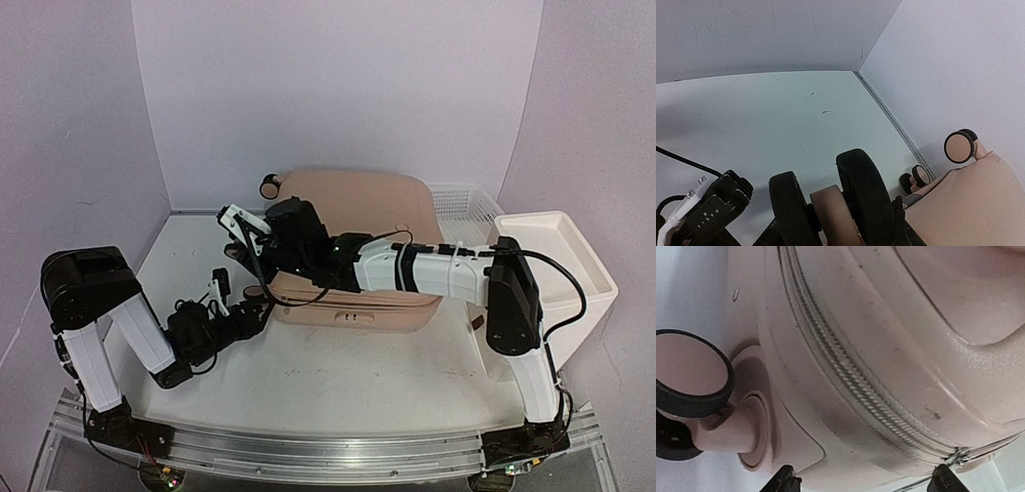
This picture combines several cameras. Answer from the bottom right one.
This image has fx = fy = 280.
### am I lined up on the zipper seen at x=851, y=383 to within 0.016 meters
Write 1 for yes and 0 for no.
0

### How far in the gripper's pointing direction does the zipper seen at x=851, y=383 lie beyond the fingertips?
The zipper seen at x=851, y=383 is 1.0 centimeters ahead.

